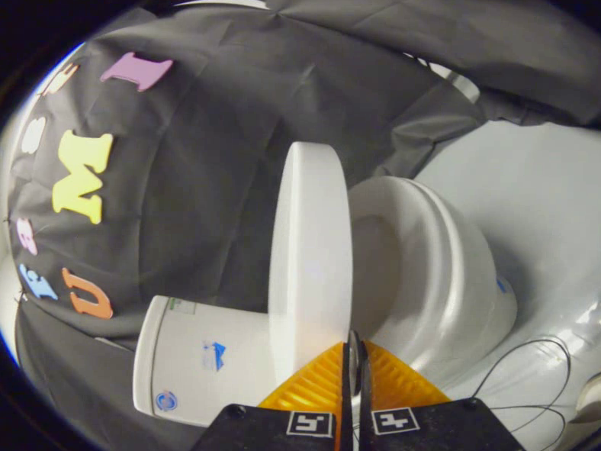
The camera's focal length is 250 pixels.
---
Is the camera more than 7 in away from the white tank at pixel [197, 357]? yes
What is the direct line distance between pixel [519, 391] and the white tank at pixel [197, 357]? 26.8 in
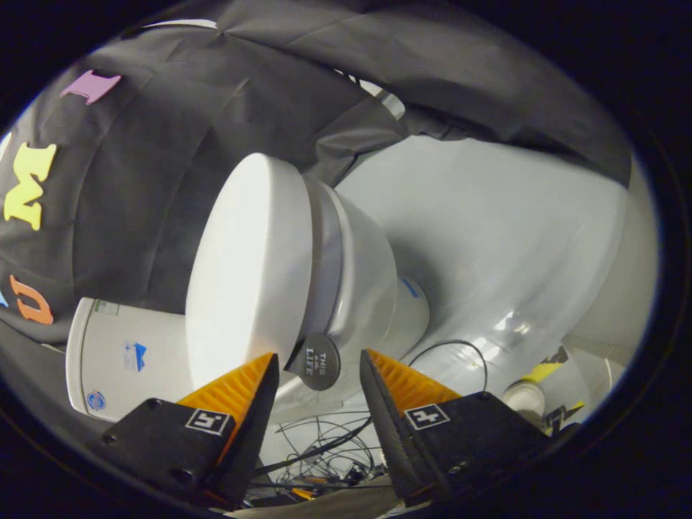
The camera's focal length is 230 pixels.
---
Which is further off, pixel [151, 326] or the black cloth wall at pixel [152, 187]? the black cloth wall at pixel [152, 187]
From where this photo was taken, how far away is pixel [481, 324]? 15.8 in
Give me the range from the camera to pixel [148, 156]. 20.8 in
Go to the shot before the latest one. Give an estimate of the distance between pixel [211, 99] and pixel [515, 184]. 40.6 in
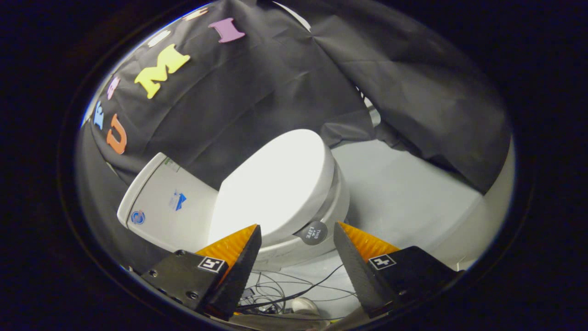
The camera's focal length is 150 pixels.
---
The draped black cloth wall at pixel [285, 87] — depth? 33.0 in
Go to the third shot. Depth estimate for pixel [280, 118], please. 38.4 in
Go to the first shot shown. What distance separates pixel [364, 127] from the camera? 34.1 in
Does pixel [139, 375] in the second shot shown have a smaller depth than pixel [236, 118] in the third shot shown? yes
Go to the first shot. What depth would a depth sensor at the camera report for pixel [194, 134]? 31.6 in
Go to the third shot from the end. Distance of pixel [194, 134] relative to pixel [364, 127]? 25.7 in
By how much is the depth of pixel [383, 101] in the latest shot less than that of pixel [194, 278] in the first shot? 20.6 in
